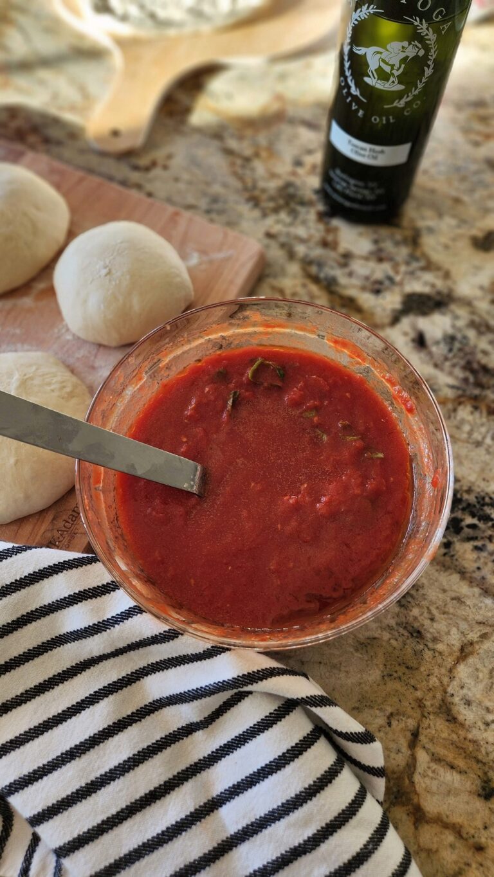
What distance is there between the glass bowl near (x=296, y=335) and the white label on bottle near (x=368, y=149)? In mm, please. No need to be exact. 129 mm.
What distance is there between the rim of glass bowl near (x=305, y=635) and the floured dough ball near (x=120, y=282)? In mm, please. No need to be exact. 243 mm.
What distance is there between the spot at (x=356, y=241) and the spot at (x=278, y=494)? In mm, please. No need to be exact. 244 mm.
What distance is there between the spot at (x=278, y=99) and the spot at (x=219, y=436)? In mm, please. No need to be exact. 357 mm.
